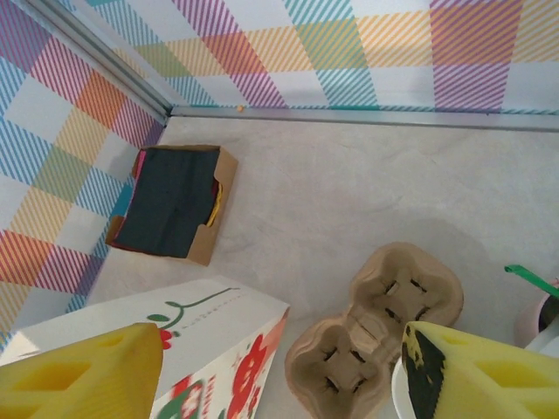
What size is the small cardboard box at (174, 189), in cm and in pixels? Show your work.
Actual size ~ 21.4 cm
Edges: (158, 256), (185, 145)
Size in the image = sqrt((185 - 158)**2 + (256 - 145)**2) = 114 px
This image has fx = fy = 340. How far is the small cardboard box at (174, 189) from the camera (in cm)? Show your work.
Distance from the camera = focal length * actual size / size in the image = 340 * 21.4 / 114 = 63.8 cm
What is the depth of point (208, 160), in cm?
60.3
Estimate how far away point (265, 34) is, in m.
0.505
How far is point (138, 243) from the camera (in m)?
0.606
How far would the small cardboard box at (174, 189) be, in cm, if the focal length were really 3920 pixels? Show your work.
Distance from the camera = focal length * actual size / size in the image = 3920 * 21.4 / 114 = 735.9 cm
